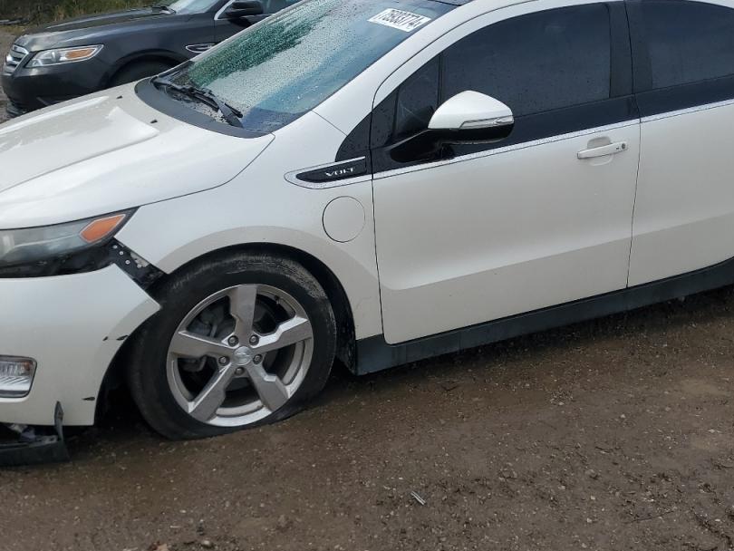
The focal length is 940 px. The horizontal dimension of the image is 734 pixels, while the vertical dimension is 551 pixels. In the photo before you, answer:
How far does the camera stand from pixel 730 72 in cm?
437

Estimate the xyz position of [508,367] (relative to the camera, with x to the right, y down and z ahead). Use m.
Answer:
(0.65, 0.42, 4.32)

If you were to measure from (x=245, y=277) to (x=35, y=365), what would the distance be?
784 mm

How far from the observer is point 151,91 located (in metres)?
4.53

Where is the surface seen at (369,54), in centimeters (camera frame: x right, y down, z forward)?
(1, -93, 388)

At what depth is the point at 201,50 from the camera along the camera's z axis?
847 centimetres

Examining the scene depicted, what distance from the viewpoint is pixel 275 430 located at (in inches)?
147

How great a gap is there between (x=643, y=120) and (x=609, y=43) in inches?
14.8

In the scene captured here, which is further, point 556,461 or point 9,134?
point 9,134

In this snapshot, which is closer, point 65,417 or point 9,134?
point 65,417

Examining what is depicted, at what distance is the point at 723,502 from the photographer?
3.31 meters

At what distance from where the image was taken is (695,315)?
489 centimetres

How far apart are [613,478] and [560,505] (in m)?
0.29

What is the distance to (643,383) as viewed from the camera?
416 centimetres

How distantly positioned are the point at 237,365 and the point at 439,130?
1196mm

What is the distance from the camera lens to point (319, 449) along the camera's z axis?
3624 mm

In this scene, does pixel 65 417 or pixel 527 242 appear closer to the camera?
pixel 65 417

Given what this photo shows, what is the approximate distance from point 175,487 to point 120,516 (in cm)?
23

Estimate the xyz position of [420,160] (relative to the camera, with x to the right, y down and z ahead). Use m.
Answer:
(0.21, -0.46, 3.70)

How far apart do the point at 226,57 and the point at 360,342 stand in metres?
1.75

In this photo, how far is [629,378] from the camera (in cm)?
421
